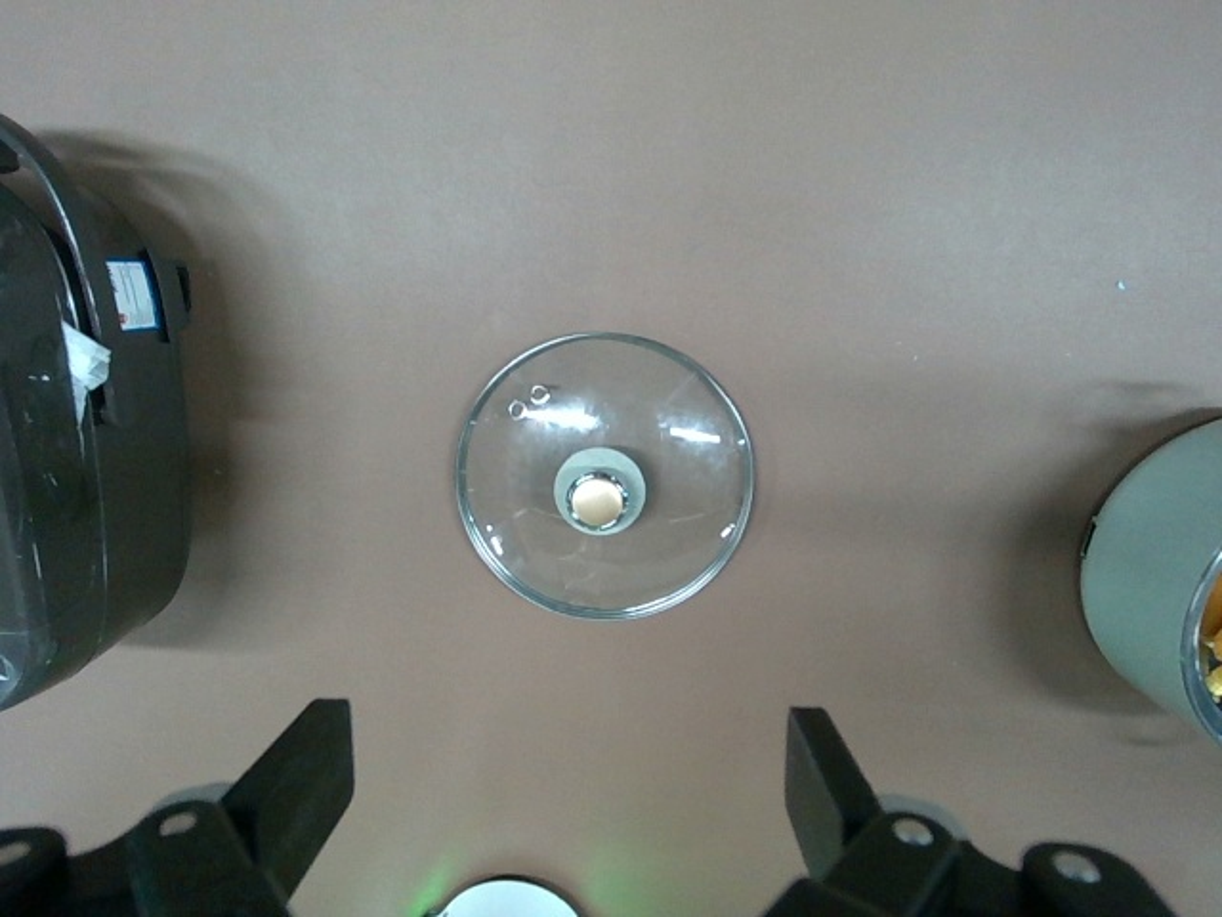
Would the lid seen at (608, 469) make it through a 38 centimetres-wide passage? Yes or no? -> Yes
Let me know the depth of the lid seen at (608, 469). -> 21.9 inches
